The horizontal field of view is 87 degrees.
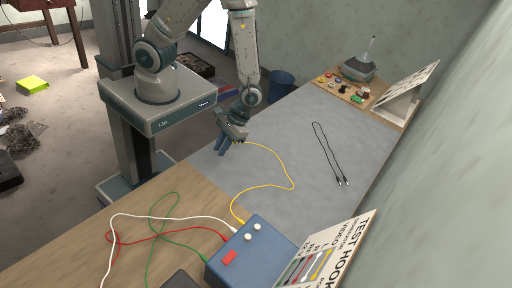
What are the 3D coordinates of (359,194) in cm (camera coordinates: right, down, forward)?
(39.5, 19.2, 103.9)

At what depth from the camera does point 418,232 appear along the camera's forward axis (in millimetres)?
264

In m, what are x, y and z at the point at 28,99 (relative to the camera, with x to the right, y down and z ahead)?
(-1.802, -0.352, 2.158)

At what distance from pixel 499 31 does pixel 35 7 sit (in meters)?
2.53

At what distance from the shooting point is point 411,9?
2.02 meters

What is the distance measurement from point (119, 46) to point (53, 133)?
1.41 metres

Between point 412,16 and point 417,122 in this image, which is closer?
point 417,122

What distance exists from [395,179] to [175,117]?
0.75 m

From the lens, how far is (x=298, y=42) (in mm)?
2695

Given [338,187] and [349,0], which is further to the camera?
[349,0]

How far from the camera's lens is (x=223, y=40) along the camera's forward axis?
3278mm

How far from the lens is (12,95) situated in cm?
215.6

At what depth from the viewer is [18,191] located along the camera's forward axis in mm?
1600

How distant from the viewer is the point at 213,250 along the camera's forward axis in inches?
30.51

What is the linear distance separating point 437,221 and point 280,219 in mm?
684

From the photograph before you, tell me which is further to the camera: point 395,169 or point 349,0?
point 349,0

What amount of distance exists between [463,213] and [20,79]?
307.0cm

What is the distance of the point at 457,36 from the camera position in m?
1.92

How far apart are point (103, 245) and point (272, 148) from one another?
673 millimetres

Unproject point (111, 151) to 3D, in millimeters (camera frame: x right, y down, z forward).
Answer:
(-1031, 54, 1944)

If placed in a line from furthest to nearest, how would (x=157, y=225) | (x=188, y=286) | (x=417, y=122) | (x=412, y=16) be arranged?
(x=412, y=16)
(x=417, y=122)
(x=157, y=225)
(x=188, y=286)

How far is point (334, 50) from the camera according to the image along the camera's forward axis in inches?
98.82

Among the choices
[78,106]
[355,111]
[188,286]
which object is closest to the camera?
[188,286]
